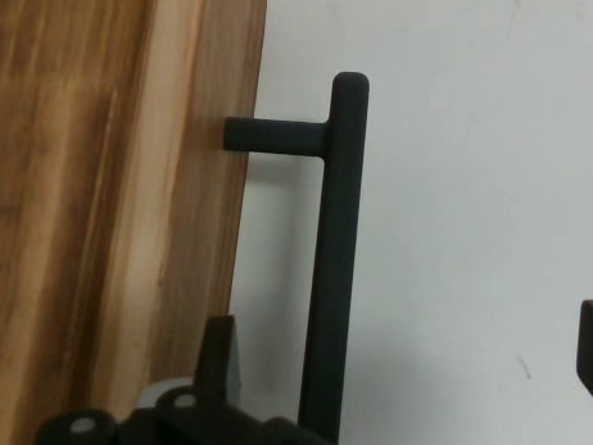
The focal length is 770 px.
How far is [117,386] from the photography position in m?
0.218

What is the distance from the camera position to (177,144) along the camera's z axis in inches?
9.31

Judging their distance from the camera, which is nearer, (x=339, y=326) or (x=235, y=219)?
(x=339, y=326)

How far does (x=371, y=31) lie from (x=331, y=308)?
5.93 inches

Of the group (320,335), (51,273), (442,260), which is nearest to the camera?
(51,273)

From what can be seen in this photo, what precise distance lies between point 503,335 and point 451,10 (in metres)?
0.151

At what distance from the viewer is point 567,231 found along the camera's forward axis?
329mm

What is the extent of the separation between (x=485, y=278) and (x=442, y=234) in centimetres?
2.6

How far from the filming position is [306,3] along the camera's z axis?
0.372 metres

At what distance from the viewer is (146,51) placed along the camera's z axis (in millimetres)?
241

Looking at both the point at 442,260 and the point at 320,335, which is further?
the point at 442,260

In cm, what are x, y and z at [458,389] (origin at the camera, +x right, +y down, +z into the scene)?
(6.5, 6.7, 31.2)

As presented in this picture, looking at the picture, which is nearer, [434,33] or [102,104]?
[102,104]

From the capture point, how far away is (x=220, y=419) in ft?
0.411

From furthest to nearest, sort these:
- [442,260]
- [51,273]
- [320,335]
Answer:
[442,260] > [320,335] > [51,273]

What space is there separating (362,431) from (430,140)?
0.130 meters

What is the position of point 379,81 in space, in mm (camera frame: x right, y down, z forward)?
(38, -64, 356)

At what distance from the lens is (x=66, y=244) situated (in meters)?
0.221

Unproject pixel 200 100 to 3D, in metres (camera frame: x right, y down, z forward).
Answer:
(-0.032, -0.040, 0.257)

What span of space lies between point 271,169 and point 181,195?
11.2 cm

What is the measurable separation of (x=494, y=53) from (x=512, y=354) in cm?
13.6

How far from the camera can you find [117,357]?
0.220m

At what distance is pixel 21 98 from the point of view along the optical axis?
23.3 cm
